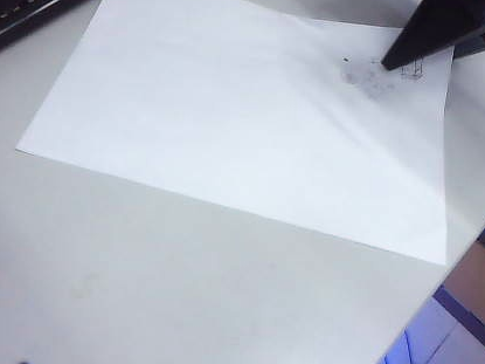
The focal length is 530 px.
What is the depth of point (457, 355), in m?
1.17
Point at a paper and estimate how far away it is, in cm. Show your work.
Location: (248, 111)
Edge pixels: (73, 53), (443, 153)
Apparent size = √((443 - 73)² + (153 - 53)²) = 383 px
Real size ≈ 29.4 cm
Distance from the camera = focal length · real size / apparent size = 530 · 29.4 / 383 = 40.7 cm
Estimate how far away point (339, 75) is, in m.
0.44
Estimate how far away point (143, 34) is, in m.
0.42
